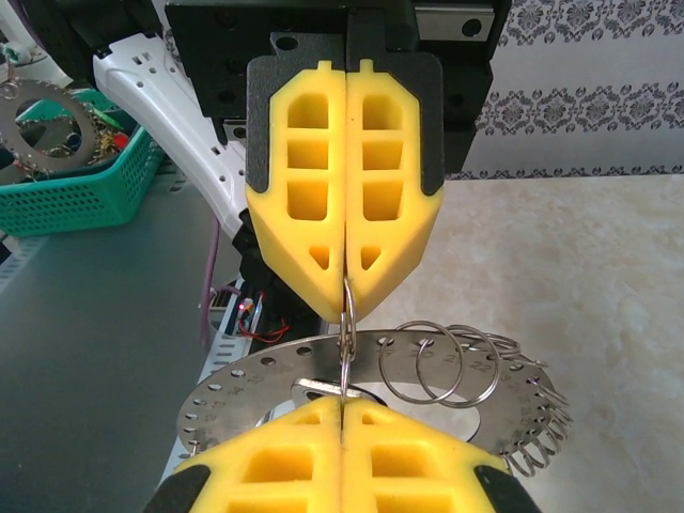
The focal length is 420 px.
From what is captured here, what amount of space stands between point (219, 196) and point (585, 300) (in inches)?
15.73

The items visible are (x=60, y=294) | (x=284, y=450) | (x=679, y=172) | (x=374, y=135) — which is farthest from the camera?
(x=679, y=172)

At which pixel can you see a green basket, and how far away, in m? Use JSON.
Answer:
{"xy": [64, 182], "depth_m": 0.566}

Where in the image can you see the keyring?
(247,390)

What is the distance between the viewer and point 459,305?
0.474 m

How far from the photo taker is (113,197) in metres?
0.599

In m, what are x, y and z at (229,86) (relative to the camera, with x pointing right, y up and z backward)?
(-0.038, 0.058, -0.140)

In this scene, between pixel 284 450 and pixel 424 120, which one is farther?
pixel 424 120

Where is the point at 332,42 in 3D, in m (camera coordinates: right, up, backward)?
(-0.003, 0.061, -0.117)

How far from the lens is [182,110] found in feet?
1.236

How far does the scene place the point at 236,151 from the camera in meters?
0.389

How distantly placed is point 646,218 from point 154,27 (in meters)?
0.610

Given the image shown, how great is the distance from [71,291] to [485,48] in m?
0.597

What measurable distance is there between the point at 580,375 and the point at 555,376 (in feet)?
0.078

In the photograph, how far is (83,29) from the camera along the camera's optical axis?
35.1cm

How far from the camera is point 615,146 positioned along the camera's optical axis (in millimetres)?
651

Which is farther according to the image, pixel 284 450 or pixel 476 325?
pixel 476 325

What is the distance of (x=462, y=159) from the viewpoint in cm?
16.9

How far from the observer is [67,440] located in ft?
1.334
